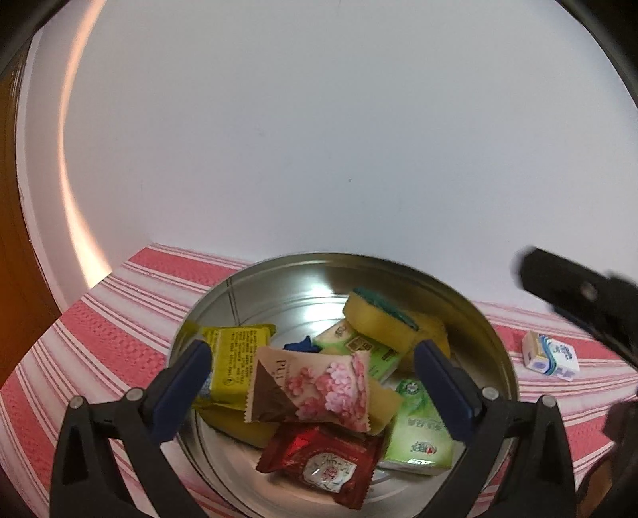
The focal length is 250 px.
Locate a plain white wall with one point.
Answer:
(319, 140)

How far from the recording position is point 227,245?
1.301 ft

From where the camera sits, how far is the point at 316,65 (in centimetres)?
22.0

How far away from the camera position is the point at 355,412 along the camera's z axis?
0.137 meters

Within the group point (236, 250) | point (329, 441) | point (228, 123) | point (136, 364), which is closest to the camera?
point (329, 441)

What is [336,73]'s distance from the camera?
22.4 cm

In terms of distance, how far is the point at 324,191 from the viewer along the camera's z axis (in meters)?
0.316

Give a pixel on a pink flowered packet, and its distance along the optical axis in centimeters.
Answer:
(319,387), 14.2 centimeters

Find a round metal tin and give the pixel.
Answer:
[495,331]

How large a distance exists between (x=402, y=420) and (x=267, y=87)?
15.14 inches

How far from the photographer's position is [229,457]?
146 mm

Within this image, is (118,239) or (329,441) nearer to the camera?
(329,441)

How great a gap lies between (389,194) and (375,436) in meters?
0.272

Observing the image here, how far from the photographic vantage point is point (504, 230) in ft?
0.885

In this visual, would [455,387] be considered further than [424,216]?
No

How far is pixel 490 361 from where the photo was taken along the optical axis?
17.8 cm

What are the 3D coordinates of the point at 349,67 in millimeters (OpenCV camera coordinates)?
(39, -247, 218)

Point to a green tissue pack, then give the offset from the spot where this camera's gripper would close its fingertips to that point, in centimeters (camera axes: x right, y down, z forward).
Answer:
(419,434), offset (7.7, 8.8, 0.9)

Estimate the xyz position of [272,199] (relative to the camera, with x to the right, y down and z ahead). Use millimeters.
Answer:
(-64, -103, 338)

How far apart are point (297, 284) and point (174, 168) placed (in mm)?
294

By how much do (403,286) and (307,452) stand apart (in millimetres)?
206

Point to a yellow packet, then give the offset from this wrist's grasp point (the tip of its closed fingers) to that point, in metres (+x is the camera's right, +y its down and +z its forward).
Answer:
(235,355), offset (-0.065, 0.033, 0.050)

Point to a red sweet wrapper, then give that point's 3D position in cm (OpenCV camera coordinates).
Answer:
(323,462), at (0.4, 12.5, 12.2)
